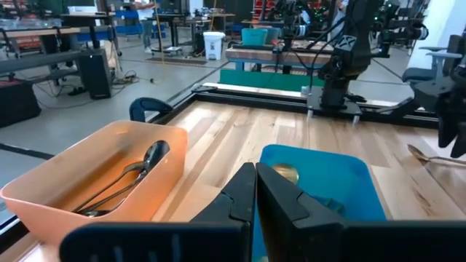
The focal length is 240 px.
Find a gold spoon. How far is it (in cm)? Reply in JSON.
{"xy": [416, 152], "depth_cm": 43.9}
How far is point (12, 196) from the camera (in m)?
0.24
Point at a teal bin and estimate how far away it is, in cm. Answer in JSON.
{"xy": [253, 35], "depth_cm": 180.1}
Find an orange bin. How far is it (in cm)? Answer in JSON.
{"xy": [46, 193], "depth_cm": 27.3}
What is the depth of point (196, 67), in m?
4.95
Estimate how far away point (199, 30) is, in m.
5.62
